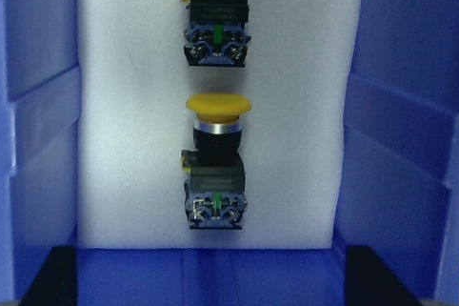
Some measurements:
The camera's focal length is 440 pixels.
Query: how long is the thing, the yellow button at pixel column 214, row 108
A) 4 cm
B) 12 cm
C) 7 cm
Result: A
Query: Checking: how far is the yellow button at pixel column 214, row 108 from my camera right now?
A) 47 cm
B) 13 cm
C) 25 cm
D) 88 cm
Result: C
